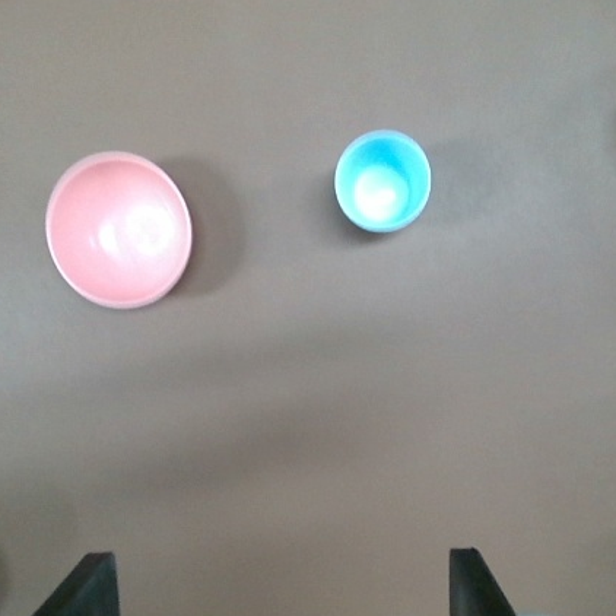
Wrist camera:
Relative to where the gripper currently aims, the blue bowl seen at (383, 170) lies 2.7 inches right and 7.3 inches up.
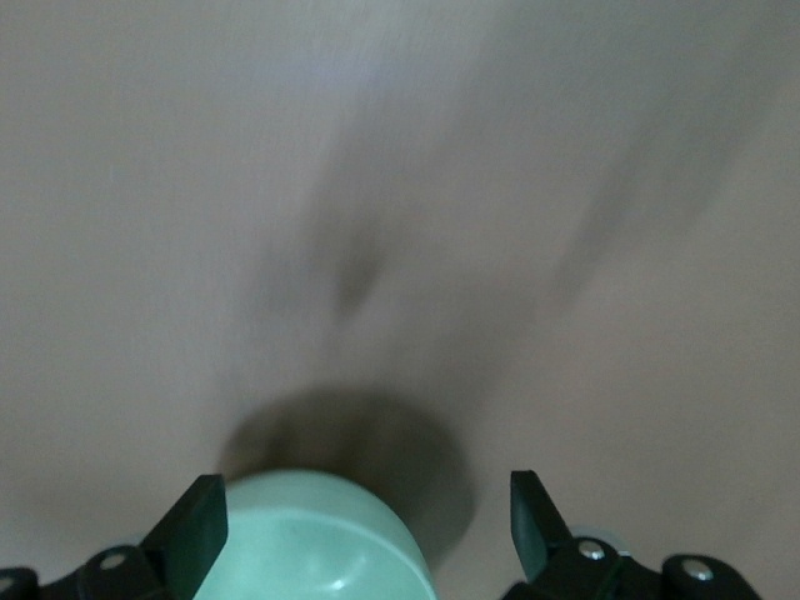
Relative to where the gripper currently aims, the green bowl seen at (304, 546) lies 1.6 inches left and 3.0 inches down.
